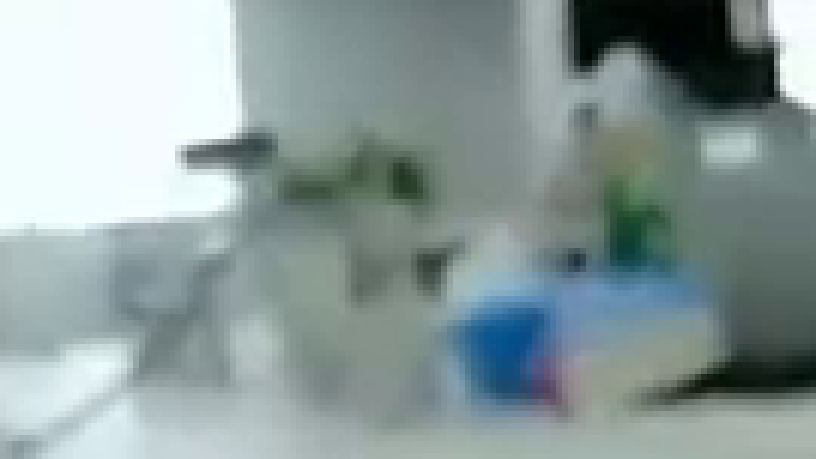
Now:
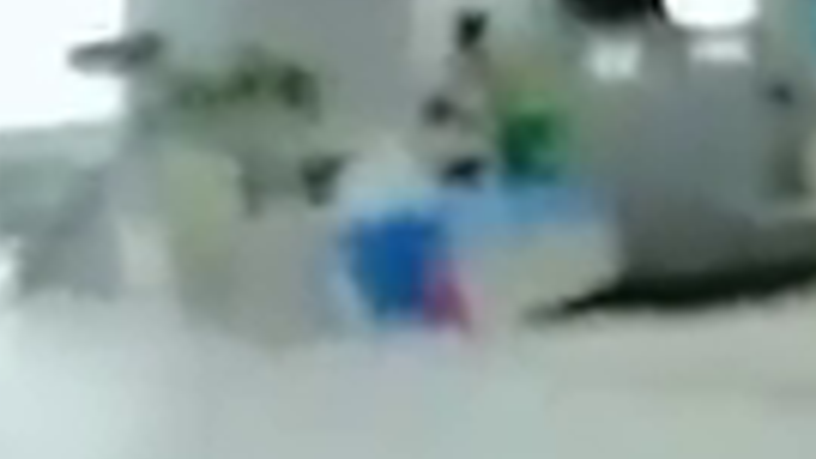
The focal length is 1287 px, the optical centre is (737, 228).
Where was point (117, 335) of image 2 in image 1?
[232, 422]
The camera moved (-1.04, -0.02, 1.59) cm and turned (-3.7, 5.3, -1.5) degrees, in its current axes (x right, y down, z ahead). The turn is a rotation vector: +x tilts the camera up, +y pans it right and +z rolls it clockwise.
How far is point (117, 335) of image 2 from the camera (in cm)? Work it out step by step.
In image 1: (232, 422)
Lens distortion: too large to triangulate
Estimated depth: about 66.1 cm
